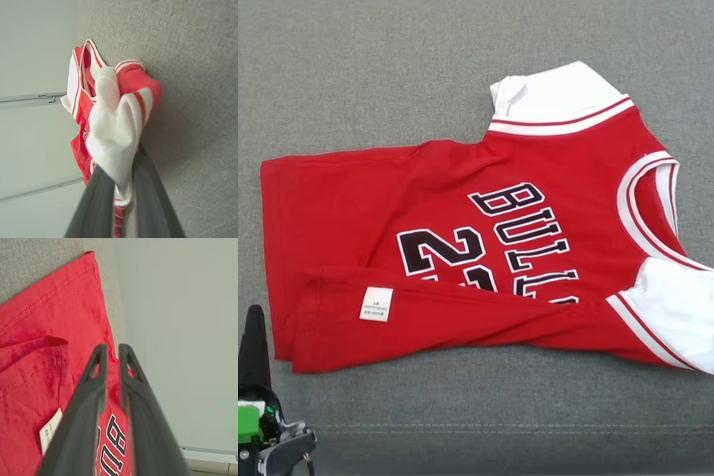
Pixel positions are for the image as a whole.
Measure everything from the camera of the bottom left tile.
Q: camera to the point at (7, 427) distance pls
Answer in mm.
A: 139 millimeters
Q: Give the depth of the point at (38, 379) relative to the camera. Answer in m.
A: 0.156 meters
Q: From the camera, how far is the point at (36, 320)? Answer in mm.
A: 161 millimeters
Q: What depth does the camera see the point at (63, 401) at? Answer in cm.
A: 18.1 centimeters
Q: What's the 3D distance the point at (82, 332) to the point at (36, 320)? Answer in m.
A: 0.069 meters
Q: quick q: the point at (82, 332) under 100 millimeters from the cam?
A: No
